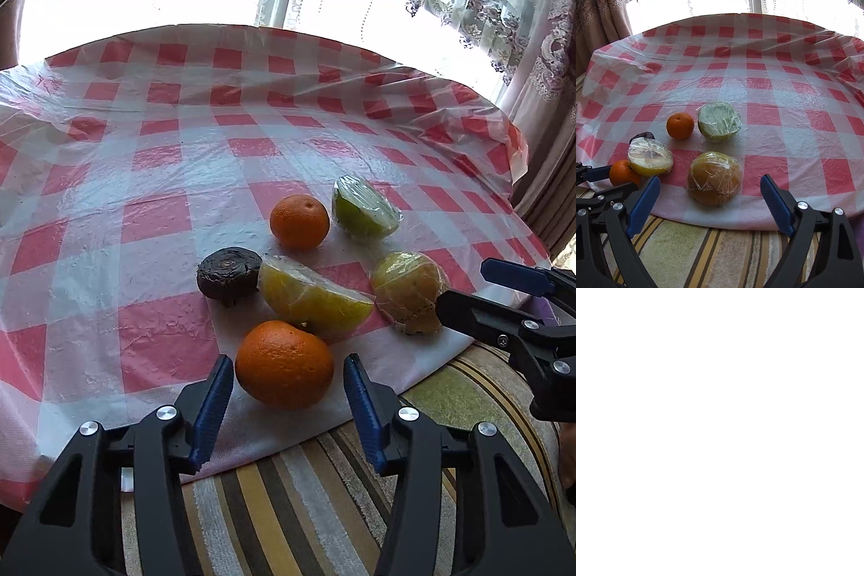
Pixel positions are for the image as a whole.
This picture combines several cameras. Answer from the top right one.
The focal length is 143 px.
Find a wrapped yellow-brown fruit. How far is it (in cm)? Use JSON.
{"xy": [713, 179], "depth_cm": 13.4}
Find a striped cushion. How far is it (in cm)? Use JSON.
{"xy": [699, 253], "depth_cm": 10.0}
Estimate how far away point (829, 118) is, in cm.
19.8
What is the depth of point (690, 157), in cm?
19.1
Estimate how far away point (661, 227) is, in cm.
12.7
